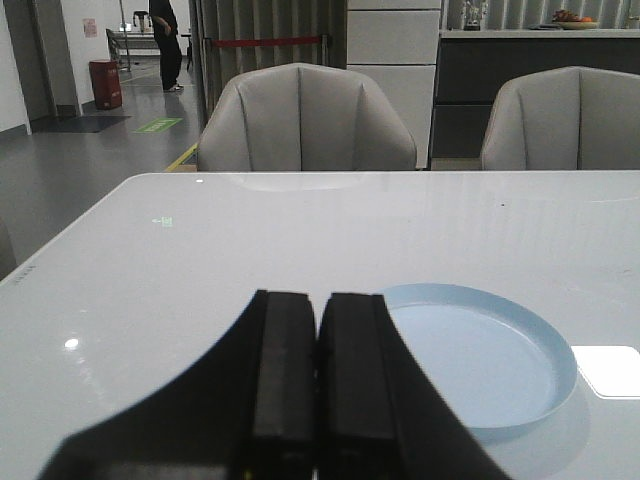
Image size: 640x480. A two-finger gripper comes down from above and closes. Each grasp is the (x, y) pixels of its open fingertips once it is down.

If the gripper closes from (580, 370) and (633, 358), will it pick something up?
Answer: No

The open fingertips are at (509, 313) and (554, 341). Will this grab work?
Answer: No

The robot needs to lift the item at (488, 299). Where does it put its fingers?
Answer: [[512, 334], [548, 319]]

